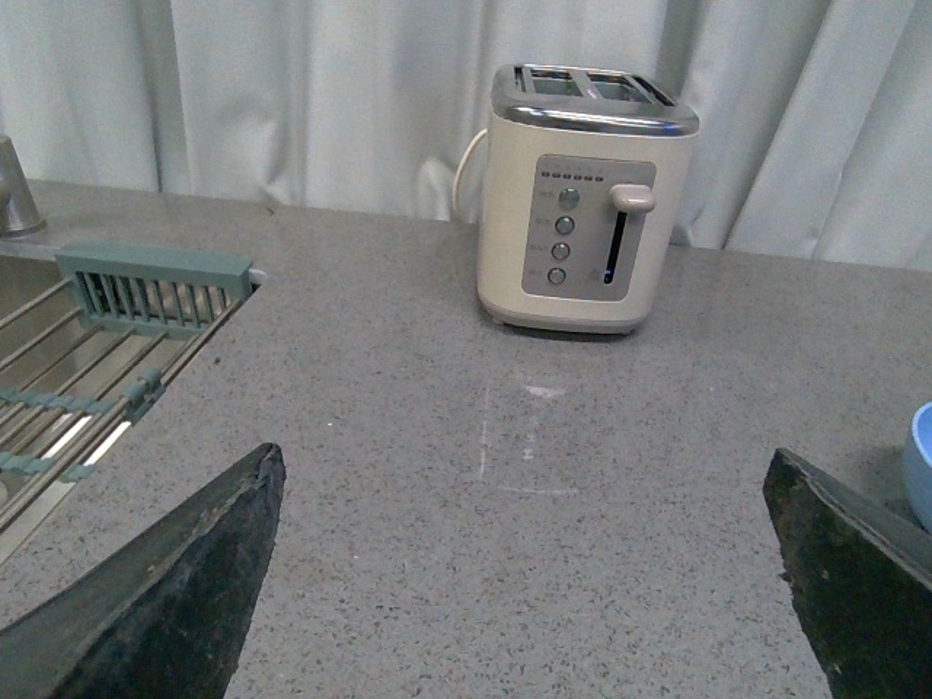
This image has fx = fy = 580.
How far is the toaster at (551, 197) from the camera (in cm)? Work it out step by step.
Real span ≈ 14.5 cm
Edges: (484, 192), (676, 207)
Span in pixels = √((676 - 484)² + (207 - 192)²) = 193 px
Depth = focal length × real span / span in pixels = 580 × 14.5 / 193 = 43.6 cm
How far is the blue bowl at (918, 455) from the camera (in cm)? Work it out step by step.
Real span ≈ 6.3 cm
Edges: (917, 411), (917, 517)
Span in pixels = 517 - 411 = 106 px
Depth = focal length × real span / span in pixels = 580 × 6.3 / 106 = 34.5 cm
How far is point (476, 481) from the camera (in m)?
0.35
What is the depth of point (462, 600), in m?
0.29
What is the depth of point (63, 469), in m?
0.36
